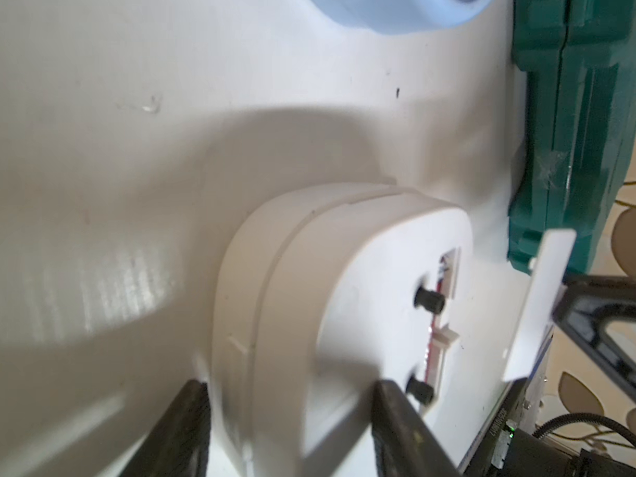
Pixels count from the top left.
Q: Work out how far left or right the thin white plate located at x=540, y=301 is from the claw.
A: right: 0.107 m
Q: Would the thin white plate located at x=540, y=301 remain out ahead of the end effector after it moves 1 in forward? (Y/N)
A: Y
